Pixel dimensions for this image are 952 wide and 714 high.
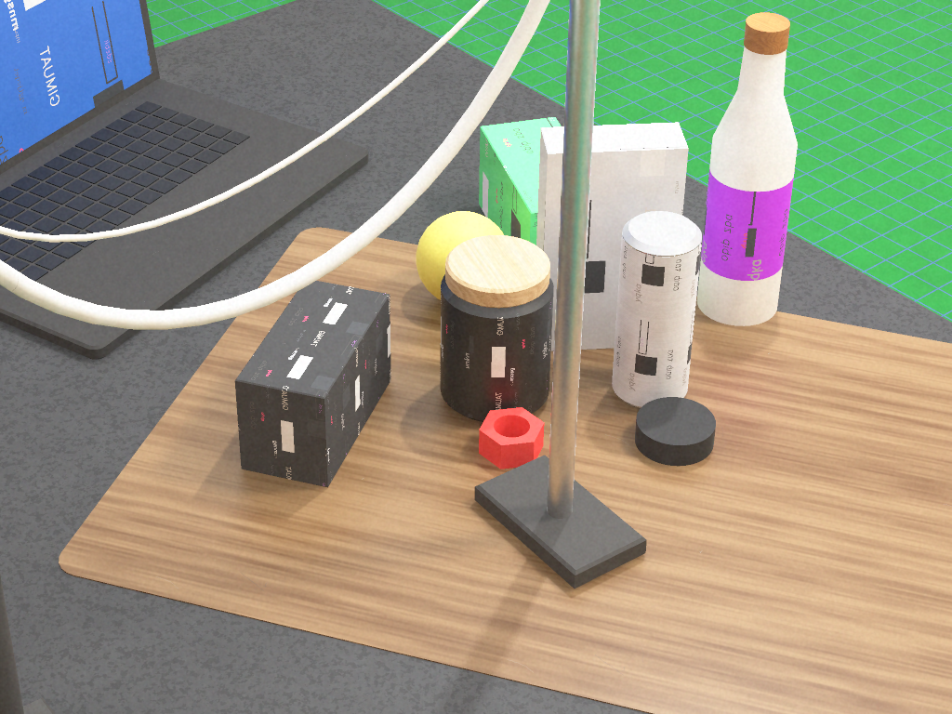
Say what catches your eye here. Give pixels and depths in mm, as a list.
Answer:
- can [655, 307]: 1302 mm
- bottle [749, 185]: 1373 mm

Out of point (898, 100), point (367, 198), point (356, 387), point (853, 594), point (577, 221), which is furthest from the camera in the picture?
point (898, 100)

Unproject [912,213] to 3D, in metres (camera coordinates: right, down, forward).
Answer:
(0.694, -0.228, 3.114)

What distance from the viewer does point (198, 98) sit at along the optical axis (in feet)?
5.555

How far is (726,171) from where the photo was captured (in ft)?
4.513

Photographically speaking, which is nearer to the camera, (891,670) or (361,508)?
(891,670)

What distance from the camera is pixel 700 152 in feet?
10.700

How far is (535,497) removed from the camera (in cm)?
125.6

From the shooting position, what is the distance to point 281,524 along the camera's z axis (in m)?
1.254

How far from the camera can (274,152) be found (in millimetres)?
1619

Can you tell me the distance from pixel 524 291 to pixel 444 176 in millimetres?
354

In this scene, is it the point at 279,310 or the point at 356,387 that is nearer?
the point at 356,387

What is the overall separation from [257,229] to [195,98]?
0.224m

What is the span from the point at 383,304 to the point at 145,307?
0.207m

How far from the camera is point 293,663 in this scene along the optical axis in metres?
1.154

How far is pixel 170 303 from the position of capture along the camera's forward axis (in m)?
1.447

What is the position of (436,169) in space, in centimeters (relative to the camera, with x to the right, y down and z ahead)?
(-2.1, -9.8, 102.8)

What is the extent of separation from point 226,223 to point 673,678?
0.572 metres
